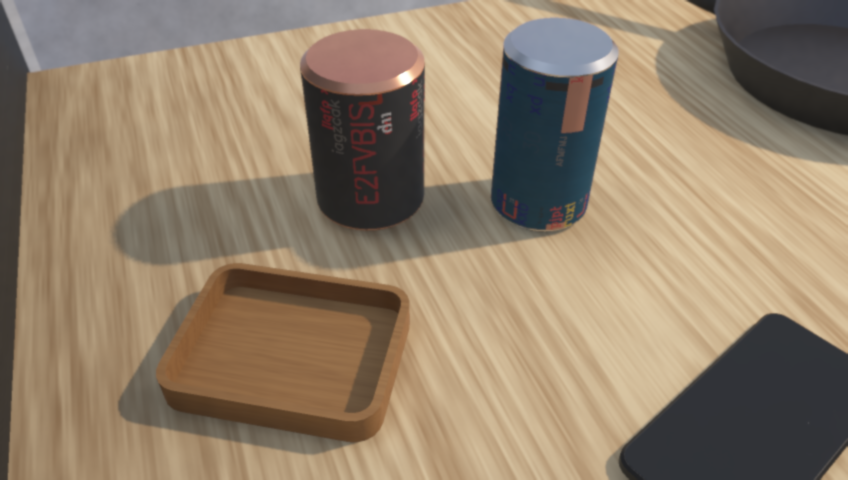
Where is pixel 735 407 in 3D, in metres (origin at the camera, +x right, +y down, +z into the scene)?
(0.158, 0.085, 0.367)

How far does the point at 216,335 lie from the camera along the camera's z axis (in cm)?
40.7

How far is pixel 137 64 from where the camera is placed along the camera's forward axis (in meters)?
0.638

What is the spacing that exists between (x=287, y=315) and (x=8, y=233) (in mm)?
187

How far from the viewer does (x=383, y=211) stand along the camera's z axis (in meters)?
0.463

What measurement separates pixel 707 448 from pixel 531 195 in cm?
18.0

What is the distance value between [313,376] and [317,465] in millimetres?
51

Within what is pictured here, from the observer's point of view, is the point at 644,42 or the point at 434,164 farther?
the point at 644,42

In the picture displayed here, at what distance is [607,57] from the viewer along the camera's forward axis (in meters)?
0.403

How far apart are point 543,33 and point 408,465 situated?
25.3 cm

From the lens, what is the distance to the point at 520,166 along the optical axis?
1.457 ft

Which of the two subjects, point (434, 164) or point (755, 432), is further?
point (434, 164)

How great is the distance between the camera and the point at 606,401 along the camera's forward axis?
0.379 meters

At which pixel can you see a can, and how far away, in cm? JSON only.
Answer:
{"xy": [366, 127], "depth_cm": 41.8}

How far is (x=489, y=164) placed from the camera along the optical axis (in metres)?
0.531

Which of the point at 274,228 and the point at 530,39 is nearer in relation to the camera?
the point at 530,39

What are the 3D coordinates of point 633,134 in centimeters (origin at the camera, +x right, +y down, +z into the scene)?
(16.2, -8.2, 56.1)

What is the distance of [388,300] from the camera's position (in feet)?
1.369
